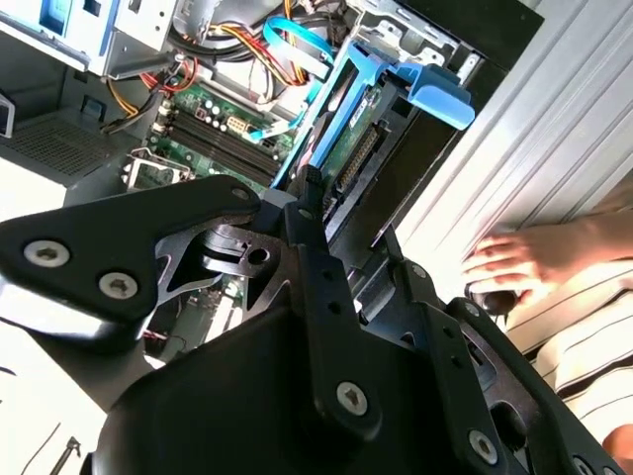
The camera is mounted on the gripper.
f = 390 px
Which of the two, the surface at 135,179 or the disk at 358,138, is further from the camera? the surface at 135,179
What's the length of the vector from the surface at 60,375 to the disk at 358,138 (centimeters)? 11.3 cm
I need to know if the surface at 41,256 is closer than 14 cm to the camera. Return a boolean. true
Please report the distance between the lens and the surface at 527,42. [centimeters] 24.8 cm
